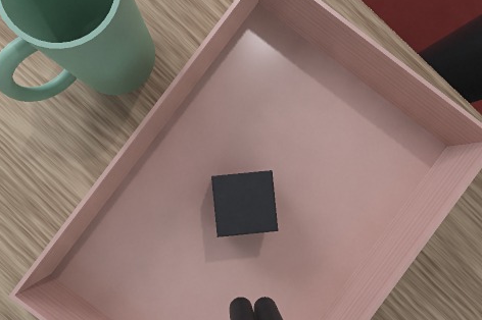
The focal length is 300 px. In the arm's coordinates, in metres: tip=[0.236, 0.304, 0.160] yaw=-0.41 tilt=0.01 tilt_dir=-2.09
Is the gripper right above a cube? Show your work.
Cube: at (244, 203)
Going straight down, the gripper lands at: (239, 263)
Error right in the picture ≈ 0.000 m
Error up in the picture ≈ 0.051 m
Picture right, in the arm's axes = (cos(yaw), sin(yaw)) = (cos(-0.41), sin(-0.41)) = (0.917, -0.399)
Picture up, in the arm's axes = (-sin(yaw), cos(yaw)) = (0.399, 0.917)
Move = error right × picture right + error up × picture up = 0.000 × (0.917, -0.399) + 0.051 × (0.399, 0.917) = (0.020, 0.047) m
Target = tip + move = (0.236, 0.304) + (0.020, 0.047) = (0.256, 0.351) m
Distance to move = √(0.020² + 0.047²) = 0.051 m
Lined up (within 0.02 m)? 0.051 ≥ 0.02, so no
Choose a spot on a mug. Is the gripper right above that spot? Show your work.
Mug: at (68, 18)
Going straight down, the gripper lands at: (239, 263)
Error right in the picture ≈ -0.127 m
Error up in the picture ≈ 0.185 m
Picture right, in the arm's axes = (cos(yaw), sin(yaw)) = (cos(-0.41), sin(-0.41)) = (0.917, -0.399)
Picture up, in the arm's axes = (-sin(yaw), cos(yaw)) = (0.399, 0.917)
Move = error right × picture right + error up × picture up = -0.127 × (0.917, -0.399) + 0.185 × (0.399, 0.917) = (-0.043, 0.220) m
Target = tip + move = (0.236, 0.304) + (-0.043, 0.220) = (0.193, 0.524) m
Distance to move = √((-0.043)² + 0.220²) = 0.224 m
Lined up (within 0.02 m)? 0.224 ≥ 0.02, so no
